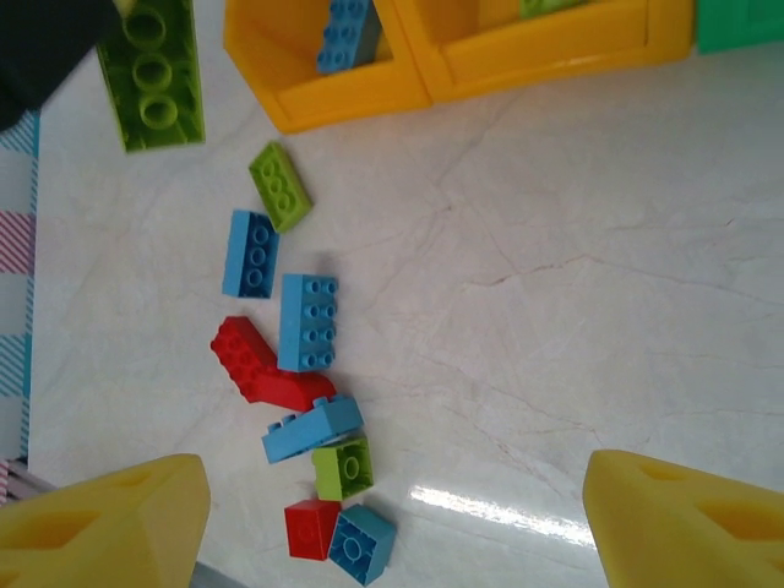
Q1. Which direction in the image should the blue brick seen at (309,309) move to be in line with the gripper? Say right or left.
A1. right

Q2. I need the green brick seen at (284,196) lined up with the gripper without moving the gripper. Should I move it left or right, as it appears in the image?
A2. right

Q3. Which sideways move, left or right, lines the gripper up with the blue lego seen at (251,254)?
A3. left

